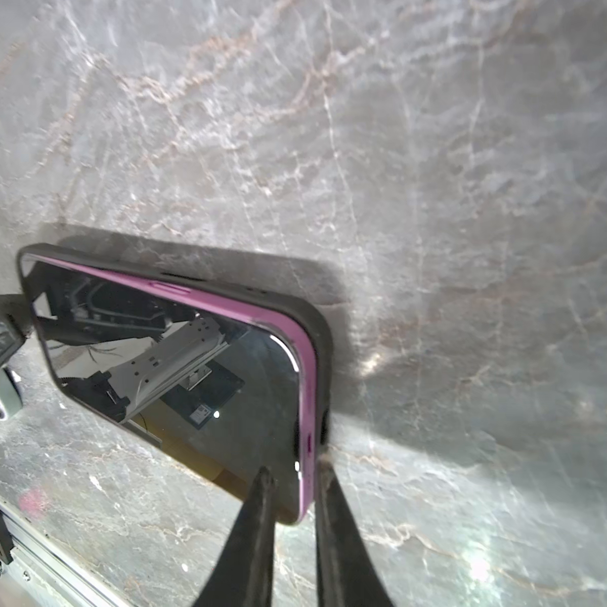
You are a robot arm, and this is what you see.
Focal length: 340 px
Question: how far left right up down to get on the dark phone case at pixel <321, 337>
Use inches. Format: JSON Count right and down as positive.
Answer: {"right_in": 0.4, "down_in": -1.2}

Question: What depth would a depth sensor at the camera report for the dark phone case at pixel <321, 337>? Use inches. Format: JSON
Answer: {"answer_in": 3.9}

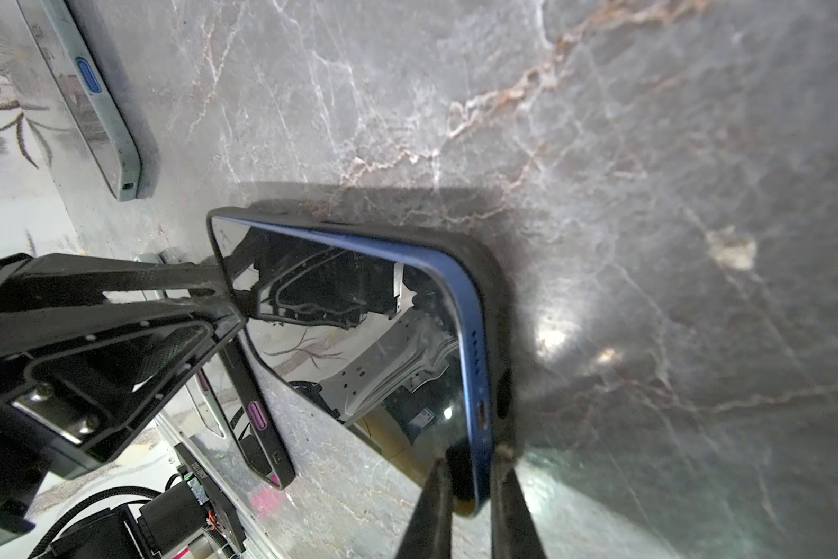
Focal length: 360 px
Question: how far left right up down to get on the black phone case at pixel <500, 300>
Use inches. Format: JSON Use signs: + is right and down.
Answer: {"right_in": 0.3, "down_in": -1.7}

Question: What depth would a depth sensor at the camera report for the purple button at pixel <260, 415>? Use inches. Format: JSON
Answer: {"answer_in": 8.9}

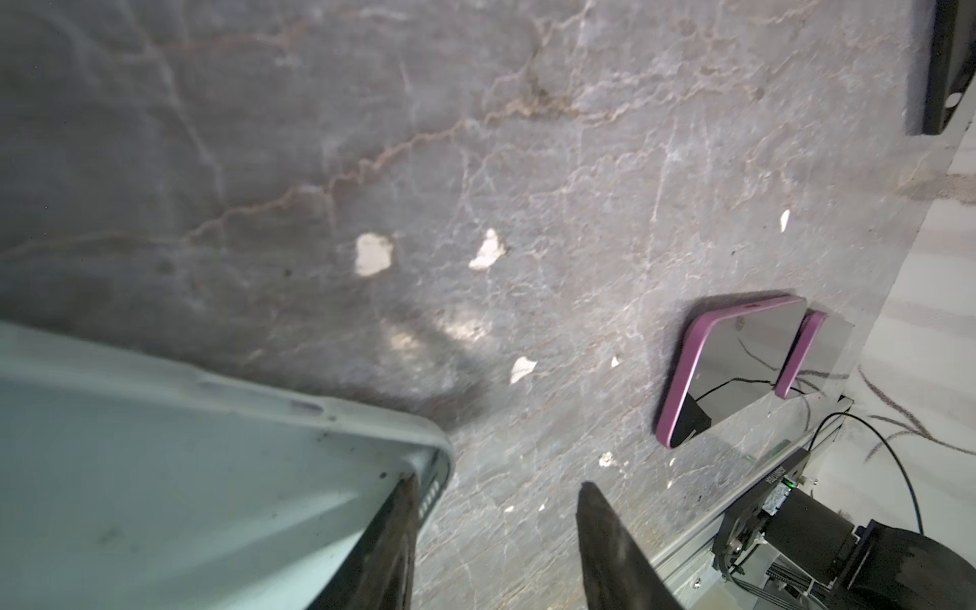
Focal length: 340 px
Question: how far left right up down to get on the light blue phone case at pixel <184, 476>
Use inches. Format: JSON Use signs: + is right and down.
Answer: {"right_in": -2.4, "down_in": -1.1}

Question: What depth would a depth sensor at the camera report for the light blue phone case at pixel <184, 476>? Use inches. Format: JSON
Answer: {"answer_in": 2.6}

